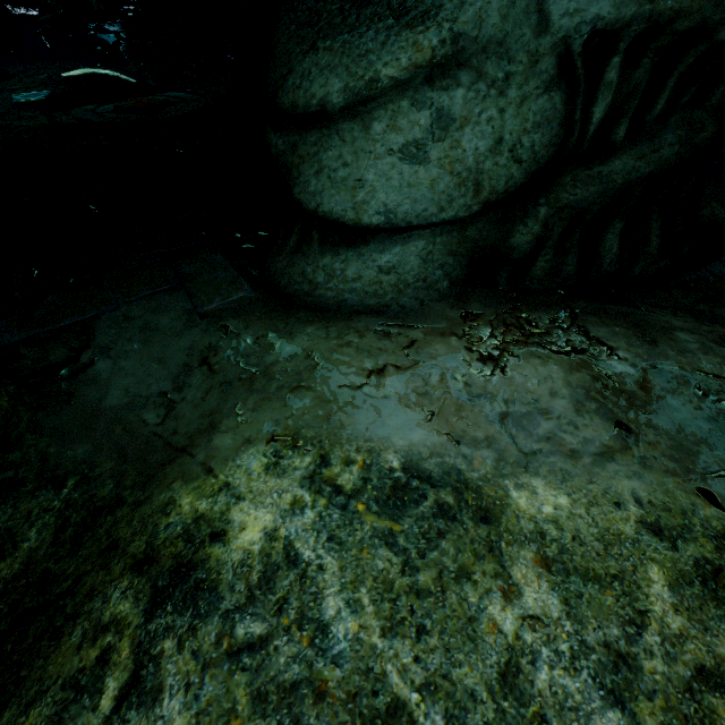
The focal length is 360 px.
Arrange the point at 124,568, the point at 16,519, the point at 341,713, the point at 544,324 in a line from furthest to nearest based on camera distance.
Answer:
the point at 544,324, the point at 16,519, the point at 124,568, the point at 341,713

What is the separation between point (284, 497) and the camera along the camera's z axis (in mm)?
2205

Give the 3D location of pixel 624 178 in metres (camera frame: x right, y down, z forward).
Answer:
(2.39, -1.67, 3.30)

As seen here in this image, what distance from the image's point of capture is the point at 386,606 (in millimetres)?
1818

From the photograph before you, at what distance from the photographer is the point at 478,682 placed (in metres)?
1.63

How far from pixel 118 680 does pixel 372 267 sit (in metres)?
3.06

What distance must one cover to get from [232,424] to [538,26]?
3.59m

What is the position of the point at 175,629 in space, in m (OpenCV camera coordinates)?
(-0.93, 1.32, 1.80)

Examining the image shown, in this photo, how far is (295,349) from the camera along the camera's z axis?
121 inches

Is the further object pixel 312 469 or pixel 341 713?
pixel 312 469

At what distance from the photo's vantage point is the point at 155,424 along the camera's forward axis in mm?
2930

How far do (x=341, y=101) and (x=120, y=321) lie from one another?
273 cm

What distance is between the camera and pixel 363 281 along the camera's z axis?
10.7ft

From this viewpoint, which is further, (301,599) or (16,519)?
(16,519)

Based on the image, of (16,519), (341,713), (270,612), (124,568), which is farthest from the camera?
(16,519)

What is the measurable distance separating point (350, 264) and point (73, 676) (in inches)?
123

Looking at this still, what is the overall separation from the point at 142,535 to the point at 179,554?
0.34 metres

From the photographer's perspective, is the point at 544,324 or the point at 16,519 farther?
the point at 544,324

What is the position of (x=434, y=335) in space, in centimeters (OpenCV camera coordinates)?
(63, -23, 316)

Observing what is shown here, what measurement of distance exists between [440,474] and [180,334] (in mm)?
2610

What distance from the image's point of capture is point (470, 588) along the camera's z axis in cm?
187

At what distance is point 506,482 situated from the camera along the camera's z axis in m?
2.26

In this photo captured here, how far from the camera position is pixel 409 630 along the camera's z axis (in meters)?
1.75
